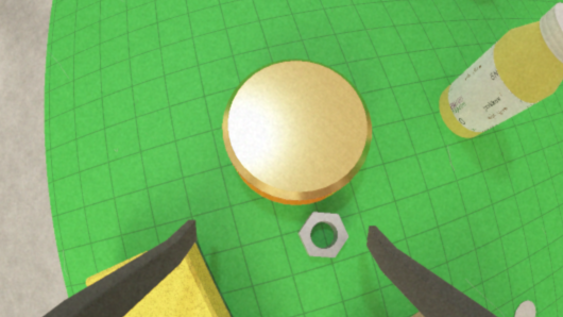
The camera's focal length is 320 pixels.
For the fingers to point straight at the can, how much horizontal and vertical travel is needed? Tell me briefly. Adjust 8 mm to the right and 49 mm up.
Say how far the tool tip is from the nut. Tell me briefly. roughly 45 mm
How far does the TCP still need to travel forward to reach the level of the can? Tell me briefly. Close to 26 mm.
